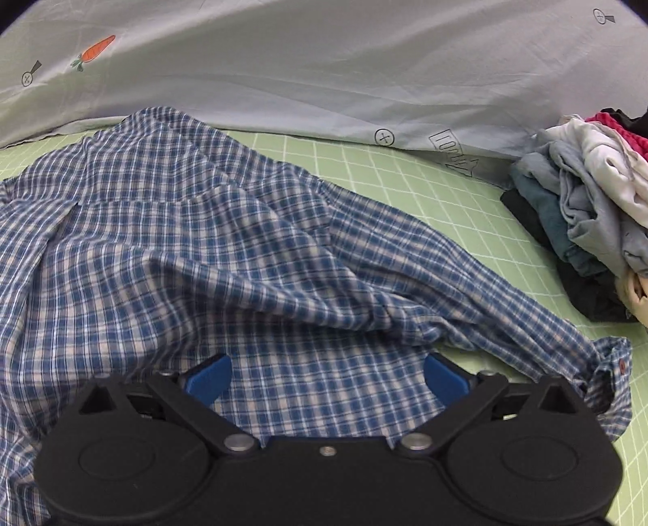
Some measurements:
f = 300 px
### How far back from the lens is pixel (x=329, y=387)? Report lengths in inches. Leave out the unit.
6.2

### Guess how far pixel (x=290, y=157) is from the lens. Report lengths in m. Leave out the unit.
0.328

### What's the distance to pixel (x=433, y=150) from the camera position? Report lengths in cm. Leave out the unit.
39.3

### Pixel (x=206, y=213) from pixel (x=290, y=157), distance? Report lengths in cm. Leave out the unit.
17.7

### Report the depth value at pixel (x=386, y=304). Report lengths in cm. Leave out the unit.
16.1

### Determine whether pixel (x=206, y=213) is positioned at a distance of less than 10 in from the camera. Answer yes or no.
yes

